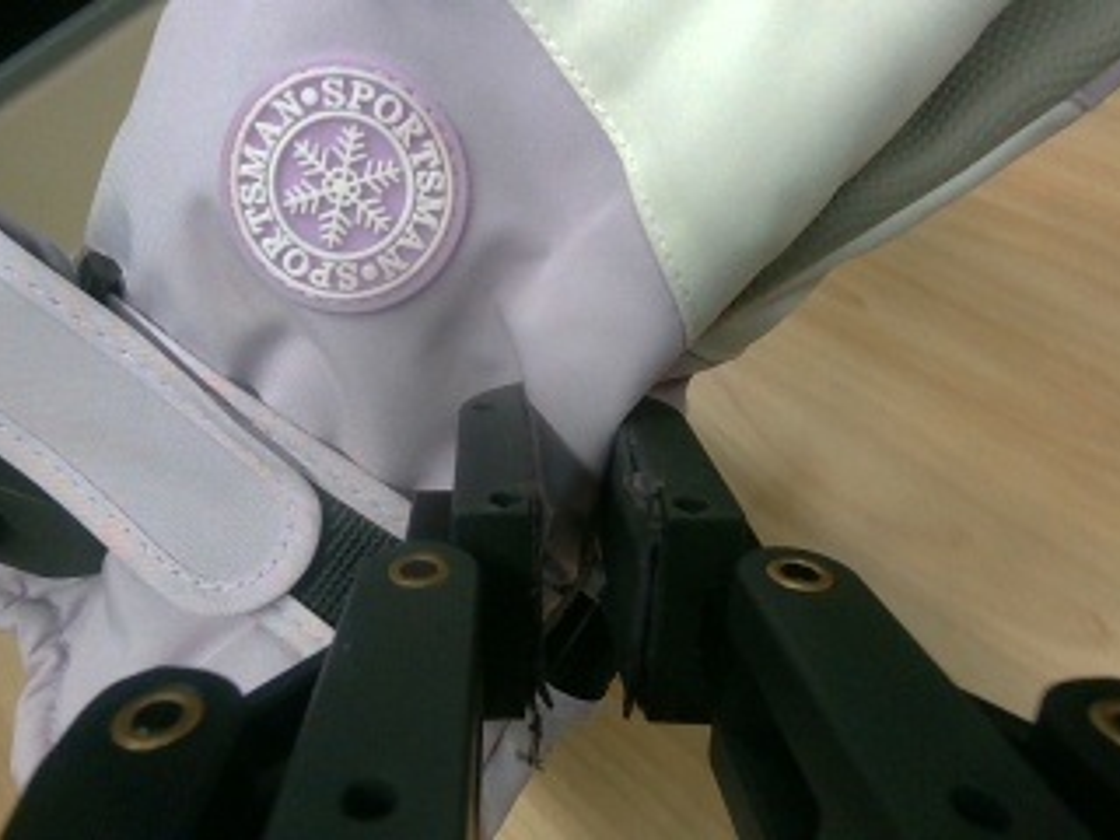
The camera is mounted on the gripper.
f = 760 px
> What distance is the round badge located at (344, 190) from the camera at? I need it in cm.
roughly 8.8cm
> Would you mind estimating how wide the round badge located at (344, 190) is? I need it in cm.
roughly 2.8cm
